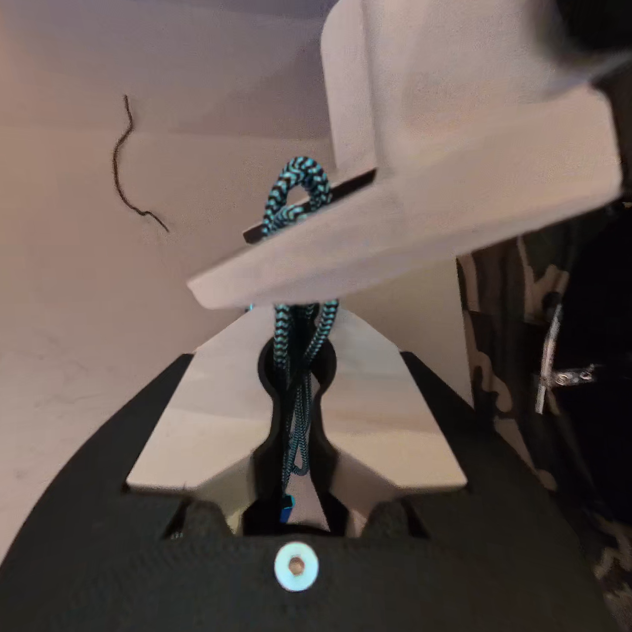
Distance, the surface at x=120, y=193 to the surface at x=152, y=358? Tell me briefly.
They're about 10.6 cm apart.

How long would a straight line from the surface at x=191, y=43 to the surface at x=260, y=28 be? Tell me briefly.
5.0 cm

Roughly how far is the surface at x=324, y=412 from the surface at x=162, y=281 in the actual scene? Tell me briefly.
Close to 18.3 cm.

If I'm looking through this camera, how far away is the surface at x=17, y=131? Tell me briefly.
19.9 cm or so.

